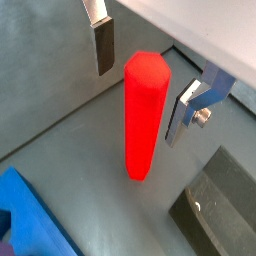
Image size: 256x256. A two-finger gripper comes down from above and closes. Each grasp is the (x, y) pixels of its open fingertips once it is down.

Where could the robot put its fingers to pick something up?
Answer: [[113, 95], [174, 105]]

